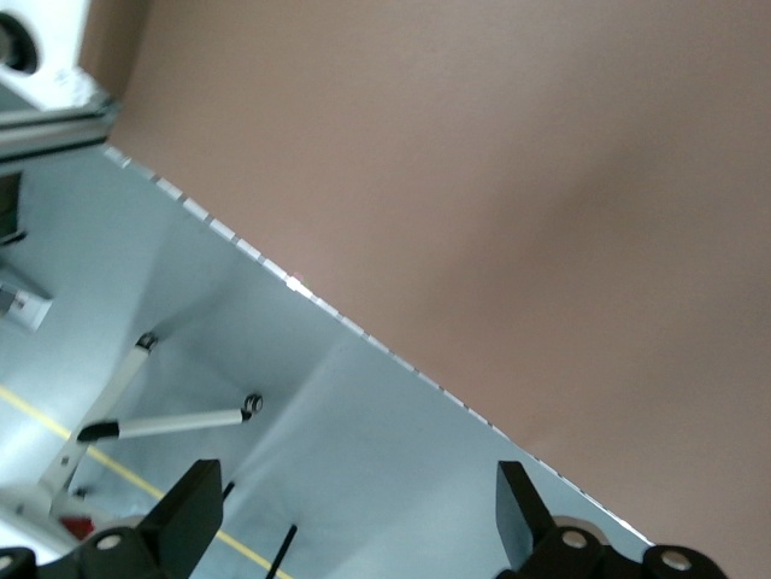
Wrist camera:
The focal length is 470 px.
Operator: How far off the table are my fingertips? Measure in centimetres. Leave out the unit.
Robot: 36.1
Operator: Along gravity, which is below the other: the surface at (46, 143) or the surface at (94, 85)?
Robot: surface at (94, 85)
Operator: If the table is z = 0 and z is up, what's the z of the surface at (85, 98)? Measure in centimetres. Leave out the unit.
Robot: 2.2
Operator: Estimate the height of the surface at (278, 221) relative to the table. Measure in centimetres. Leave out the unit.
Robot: 0.0
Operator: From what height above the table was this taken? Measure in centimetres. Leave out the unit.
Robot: 47.4
